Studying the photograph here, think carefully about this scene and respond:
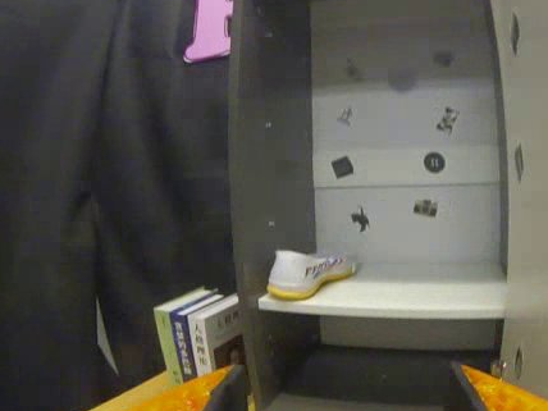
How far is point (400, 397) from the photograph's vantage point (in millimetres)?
540

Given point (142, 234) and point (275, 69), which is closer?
point (275, 69)

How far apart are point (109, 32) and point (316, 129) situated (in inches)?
28.96

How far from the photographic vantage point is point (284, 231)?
2.060 ft

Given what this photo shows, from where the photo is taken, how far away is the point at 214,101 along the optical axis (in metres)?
0.933

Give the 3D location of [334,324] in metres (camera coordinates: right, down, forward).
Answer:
(0.110, 0.263, 0.771)

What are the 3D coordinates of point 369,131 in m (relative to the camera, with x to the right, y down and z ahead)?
(0.167, -0.154, 0.727)

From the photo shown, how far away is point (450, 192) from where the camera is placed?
2.210 ft

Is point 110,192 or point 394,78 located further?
point 110,192

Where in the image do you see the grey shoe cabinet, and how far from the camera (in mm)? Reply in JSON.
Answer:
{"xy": [277, 153], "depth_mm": 614}

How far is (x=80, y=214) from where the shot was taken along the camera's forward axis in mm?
983

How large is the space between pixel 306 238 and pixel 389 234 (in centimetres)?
14.9

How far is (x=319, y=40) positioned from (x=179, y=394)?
774 mm

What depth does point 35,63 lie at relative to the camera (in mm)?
852

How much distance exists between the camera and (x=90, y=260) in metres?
0.990

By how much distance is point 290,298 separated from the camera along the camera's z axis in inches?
20.99

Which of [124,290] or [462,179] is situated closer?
[462,179]

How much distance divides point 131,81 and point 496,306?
38.62 inches
